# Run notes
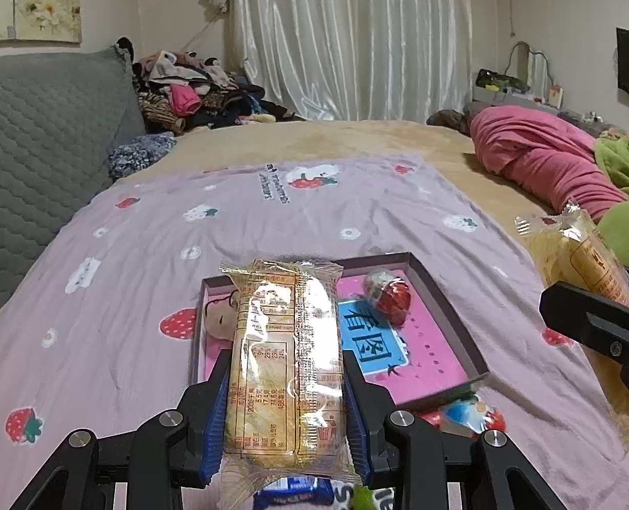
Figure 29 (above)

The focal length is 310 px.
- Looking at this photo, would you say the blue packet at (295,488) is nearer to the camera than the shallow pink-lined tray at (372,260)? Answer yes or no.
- yes
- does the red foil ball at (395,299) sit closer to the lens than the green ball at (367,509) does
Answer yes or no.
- no
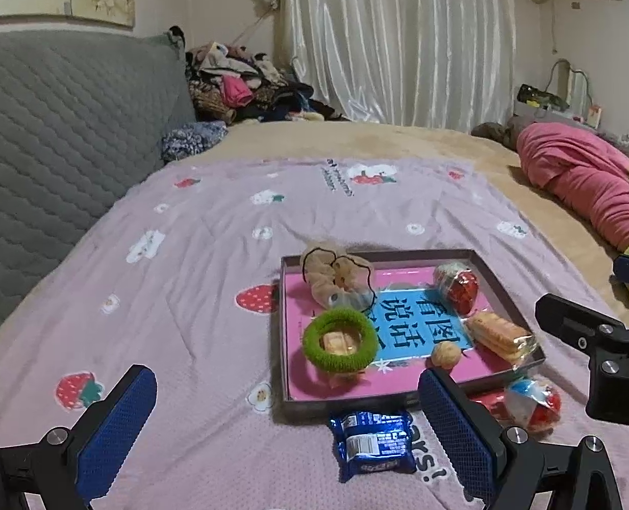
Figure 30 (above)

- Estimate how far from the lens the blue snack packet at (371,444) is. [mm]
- 229mm
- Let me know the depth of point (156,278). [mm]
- 425mm
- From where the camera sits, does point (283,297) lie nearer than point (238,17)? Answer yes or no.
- yes
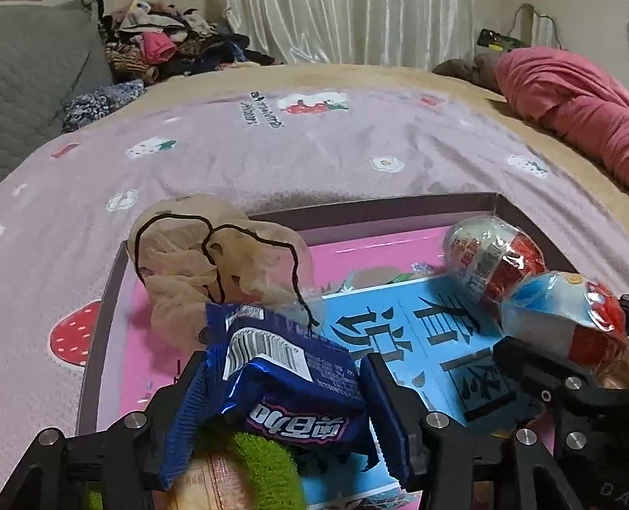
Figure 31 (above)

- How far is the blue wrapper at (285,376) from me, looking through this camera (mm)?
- 91mm
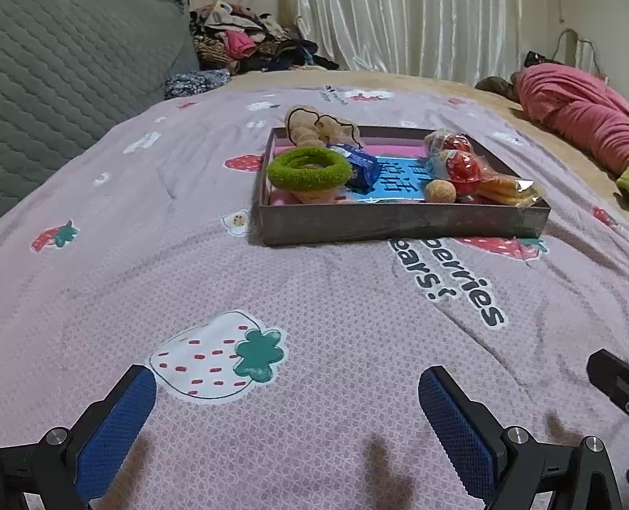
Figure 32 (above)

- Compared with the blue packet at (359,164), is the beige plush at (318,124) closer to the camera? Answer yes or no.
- no
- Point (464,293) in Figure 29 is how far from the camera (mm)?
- 417mm
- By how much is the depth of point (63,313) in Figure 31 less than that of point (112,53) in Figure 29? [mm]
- 980mm
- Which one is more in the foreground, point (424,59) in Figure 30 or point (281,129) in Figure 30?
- point (281,129) in Figure 30
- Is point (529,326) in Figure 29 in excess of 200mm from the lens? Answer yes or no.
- yes
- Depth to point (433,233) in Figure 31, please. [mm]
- 236mm
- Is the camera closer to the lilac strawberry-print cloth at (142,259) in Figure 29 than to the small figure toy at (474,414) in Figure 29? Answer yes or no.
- no
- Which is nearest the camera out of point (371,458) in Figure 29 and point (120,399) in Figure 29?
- point (371,458) in Figure 29
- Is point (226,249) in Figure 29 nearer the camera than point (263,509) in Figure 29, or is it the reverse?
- point (263,509) in Figure 29
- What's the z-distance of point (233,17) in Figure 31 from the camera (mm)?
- 1660mm
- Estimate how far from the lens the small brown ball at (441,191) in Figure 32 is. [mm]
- 286mm
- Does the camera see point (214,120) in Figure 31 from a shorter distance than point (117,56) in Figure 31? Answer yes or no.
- yes
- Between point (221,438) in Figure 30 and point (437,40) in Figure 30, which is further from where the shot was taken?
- point (437,40) in Figure 30
